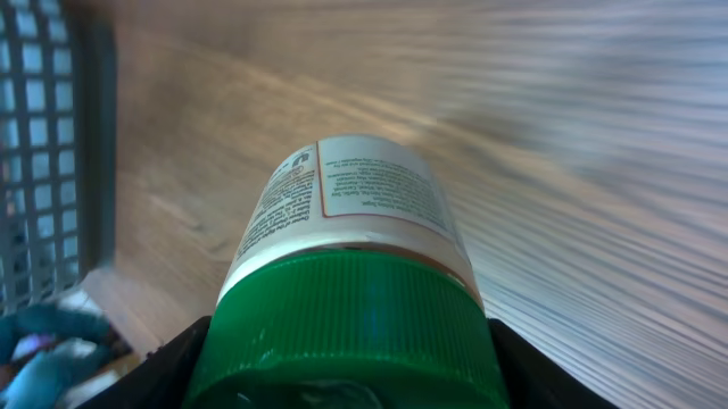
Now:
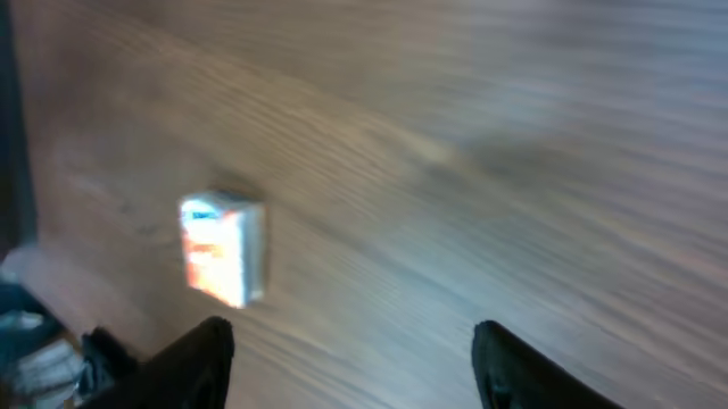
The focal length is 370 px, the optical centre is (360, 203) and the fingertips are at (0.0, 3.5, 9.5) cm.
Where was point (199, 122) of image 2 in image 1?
[279, 143]
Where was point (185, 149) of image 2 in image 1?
[265, 170]
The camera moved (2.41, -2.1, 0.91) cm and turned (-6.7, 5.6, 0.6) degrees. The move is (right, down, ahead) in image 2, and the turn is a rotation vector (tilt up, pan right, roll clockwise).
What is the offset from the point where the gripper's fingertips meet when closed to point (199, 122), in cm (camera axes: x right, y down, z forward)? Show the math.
Same point in image 1: (279, 143)
Lens distortion: small
With the camera's turn undone = (279, 143) rotated by (6.7, -5.6, -0.6) degrees = (236, 96)
Disparity in x = 236 - 199 = 37 px
Pixels from centre = 236 - 360 = -124 px
Depth = (focal length × move right - pixels from centre × move ahead) / disparity = (370 × 2.41 - (-124) × 0.91) / 37 = (891.7 - (-112.84)) / 37 = 1004.54 / 37 = 27.1 cm
Right of the camera = (x - centre x) × depth / focal length = (199 - 360) × 27.1 / 370 = -11.8 cm
Down from the camera = (y - centre y) × depth / focal length = (122 - 203) × 27.1 / 370 = -5.9 cm
Offset = (right, down, depth) - fingertips = (-11.8, -5.9, 27.1) - (0.0, 3.5, 9.5) = (-11.8, -9.4, 17.6) cm
Would the fingertips close on that exact spot? no
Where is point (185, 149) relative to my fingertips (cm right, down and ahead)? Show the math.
Same point in image 1: (265, 170)
Lens distortion: small
With the camera's turn undone = (265, 170) rotated by (6.7, -5.6, -0.6) degrees = (223, 125)
Disparity in x = 223 - 185 = 38 px
Pixels from centre = 223 - 360 = -137 px
Depth = (focal length × move right - pixels from centre × move ahead) / disparity = (370 × 2.41 - (-137) × 0.91) / 38 = (891.7 - (-124.67)) / 38 = 1016.37 / 38 = 26.7 cm
Right of the camera = (x - centre x) × depth / focal length = (185 - 360) × 26.7 / 370 = -12.6 cm
Down from the camera = (y - centre y) × depth / focal length = (149 - 203) × 26.7 / 370 = -3.9 cm
Offset = (right, down, depth) - fingertips = (-12.6, -3.9, 26.7) - (0.0, 3.5, 9.5) = (-12.6, -7.4, 17.2) cm
Would the fingertips close on that exact spot? no
